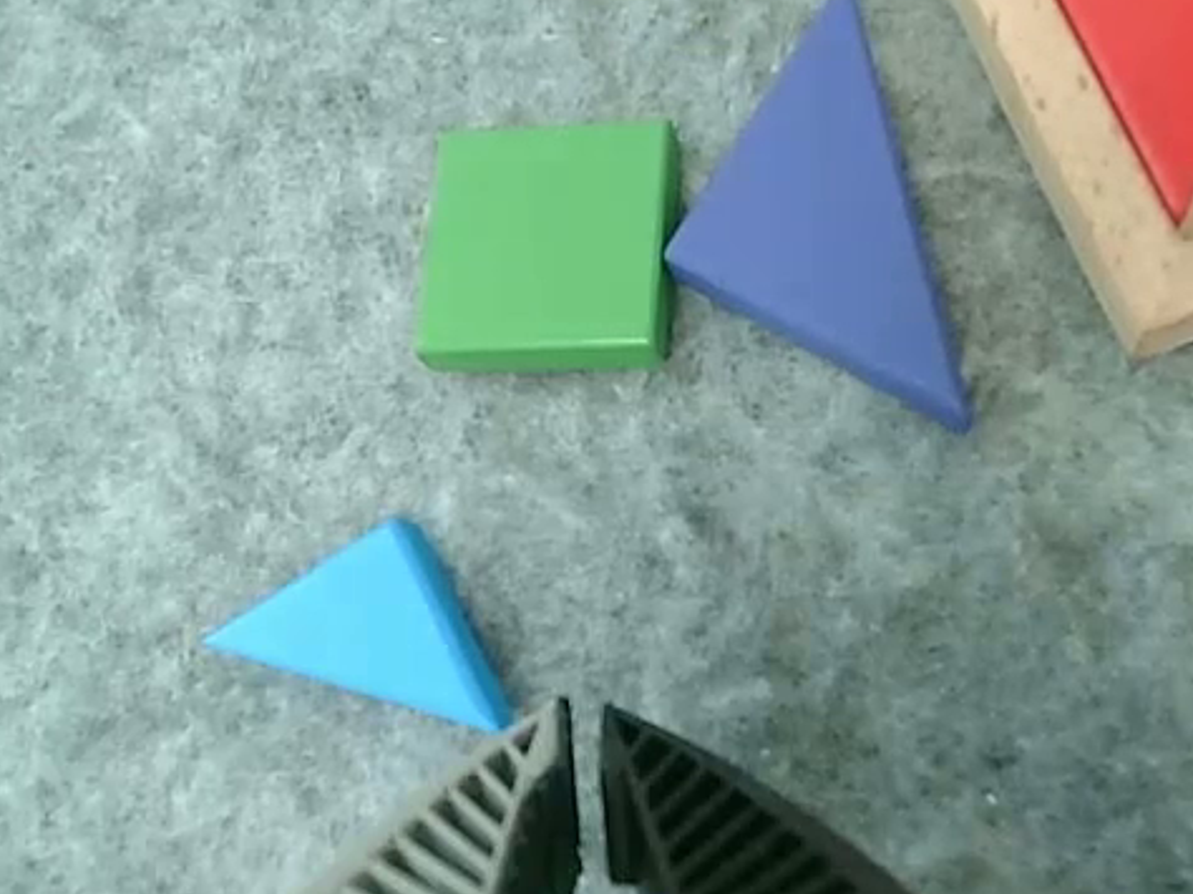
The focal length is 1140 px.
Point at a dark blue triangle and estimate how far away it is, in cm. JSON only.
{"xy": [829, 212], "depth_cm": 15.5}
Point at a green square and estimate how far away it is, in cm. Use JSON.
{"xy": [544, 243], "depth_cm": 16.1}
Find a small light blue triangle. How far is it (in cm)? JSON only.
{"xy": [366, 625], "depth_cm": 15.0}
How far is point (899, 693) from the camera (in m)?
0.14
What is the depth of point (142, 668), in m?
0.16
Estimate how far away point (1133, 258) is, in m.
0.14
